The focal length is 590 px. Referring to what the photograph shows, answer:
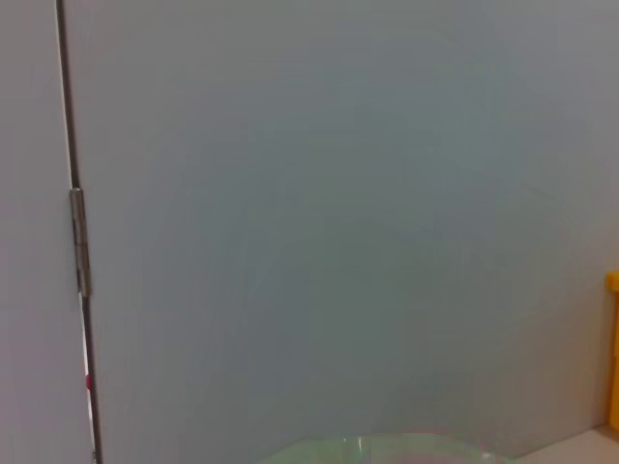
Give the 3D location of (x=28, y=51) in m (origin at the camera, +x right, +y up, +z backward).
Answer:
(-0.100, 0.067, -0.217)

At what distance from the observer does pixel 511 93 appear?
13.20 inches

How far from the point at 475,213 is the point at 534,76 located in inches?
3.34

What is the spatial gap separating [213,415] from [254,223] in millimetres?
95

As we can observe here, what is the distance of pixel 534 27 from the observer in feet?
1.093

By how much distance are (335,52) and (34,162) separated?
0.140m

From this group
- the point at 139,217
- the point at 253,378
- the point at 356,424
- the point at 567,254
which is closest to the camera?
the point at 139,217

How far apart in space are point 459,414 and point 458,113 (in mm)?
186

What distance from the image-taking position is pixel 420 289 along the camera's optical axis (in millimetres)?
334

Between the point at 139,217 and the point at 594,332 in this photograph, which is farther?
the point at 594,332

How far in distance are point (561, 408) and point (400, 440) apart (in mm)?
148

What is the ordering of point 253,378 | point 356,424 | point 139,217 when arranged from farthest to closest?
1. point 356,424
2. point 253,378
3. point 139,217

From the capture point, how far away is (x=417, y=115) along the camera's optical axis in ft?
1.006

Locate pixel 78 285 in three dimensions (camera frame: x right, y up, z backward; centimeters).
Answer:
(-9.2, -2.1, -24.3)

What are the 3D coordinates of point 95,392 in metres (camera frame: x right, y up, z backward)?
(-0.089, -0.068, -0.256)

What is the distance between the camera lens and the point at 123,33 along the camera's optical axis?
229 millimetres

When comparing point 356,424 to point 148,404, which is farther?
point 356,424

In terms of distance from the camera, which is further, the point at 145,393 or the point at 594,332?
the point at 594,332

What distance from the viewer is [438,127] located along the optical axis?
315mm

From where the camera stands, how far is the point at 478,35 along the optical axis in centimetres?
31.5

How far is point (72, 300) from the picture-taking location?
9.58 inches

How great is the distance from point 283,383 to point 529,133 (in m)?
0.203

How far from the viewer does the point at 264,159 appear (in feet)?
0.885
